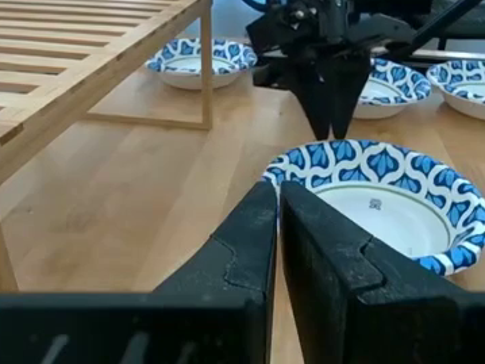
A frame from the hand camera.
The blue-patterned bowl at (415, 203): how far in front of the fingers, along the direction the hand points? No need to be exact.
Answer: It's 10 inches.
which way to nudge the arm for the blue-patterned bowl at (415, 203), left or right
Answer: Going by the photo, right.
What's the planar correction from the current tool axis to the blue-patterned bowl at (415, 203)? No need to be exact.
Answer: You'd move 6 inches right and 6 inches down.
